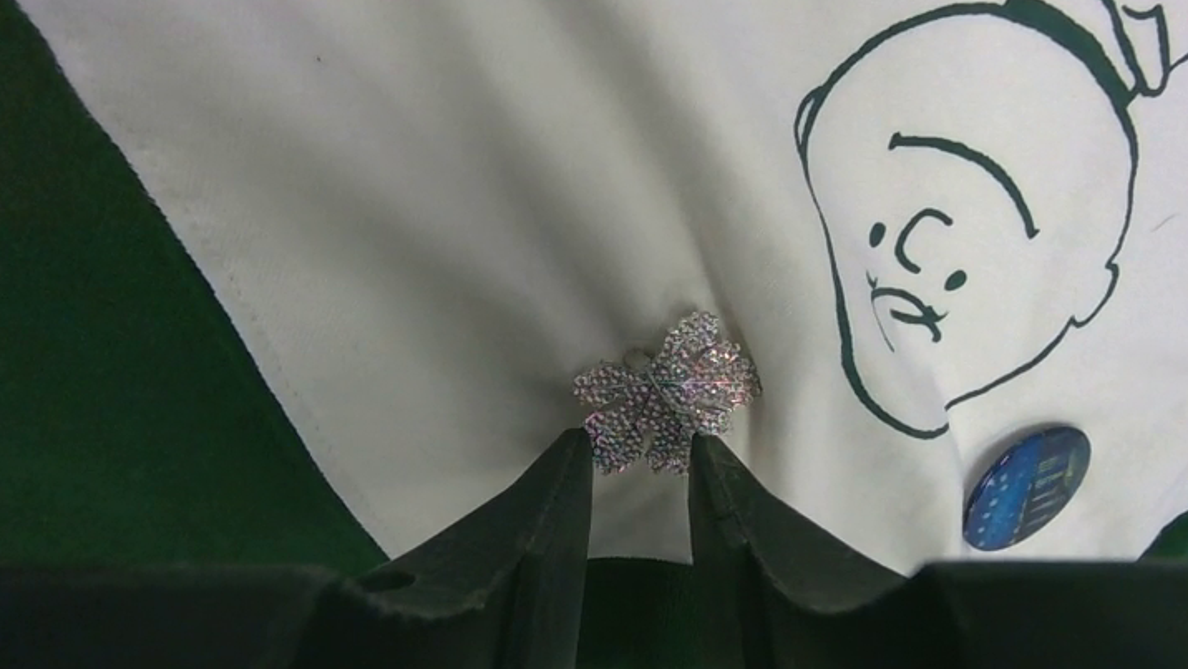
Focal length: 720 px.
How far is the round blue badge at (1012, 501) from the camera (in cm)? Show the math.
Physical size ~ 4.4 cm
Opposite edges: (970, 544), (1081, 432)
Apparent size = sqrt((1081 - 970)**2 + (544 - 432)**2) = 158 px
Depth = focal length * physical size / apparent size = 720 * 4.4 / 158 = 20.1 cm
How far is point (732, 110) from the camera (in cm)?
12.8
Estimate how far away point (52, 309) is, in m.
0.11
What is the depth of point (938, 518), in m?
0.20
